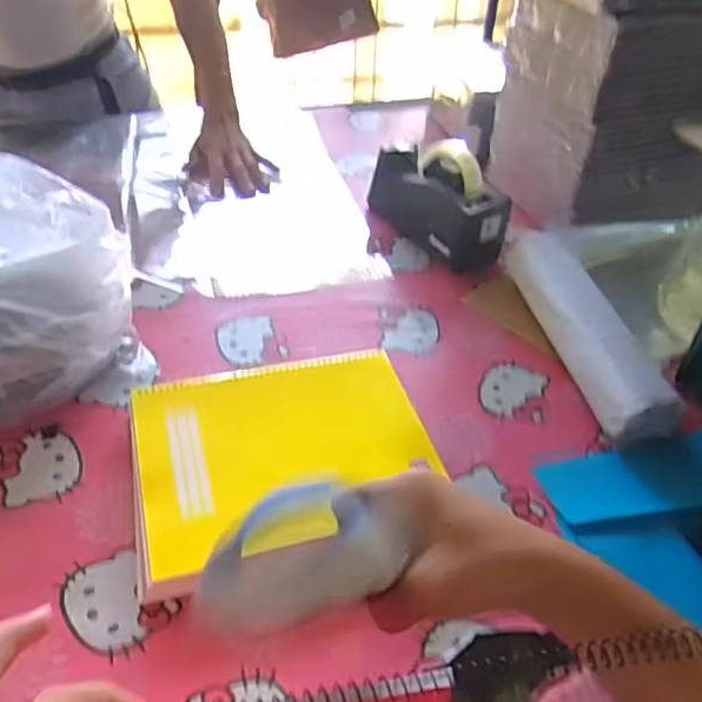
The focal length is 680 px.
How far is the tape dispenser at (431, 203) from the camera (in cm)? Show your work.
Edge pixels: (371, 179), (503, 245)
True size ≈ 19.1 cm
Size in the image = sqrt((503 - 371)^2 + (245 - 179)^2) = 148 px
Distance = focal length * true size / size in the image = 680 * 19.1 / 148 = 87.8 cm
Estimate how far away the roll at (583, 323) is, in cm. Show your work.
Edge pixels: (529, 230), (656, 438)
True size ≈ 26.7 cm
Size in the image = sqrt((656 - 529)^2 + (438 - 230)^2) = 244 px
Distance = focal length * true size / size in the image = 680 * 26.7 / 244 = 74.4 cm
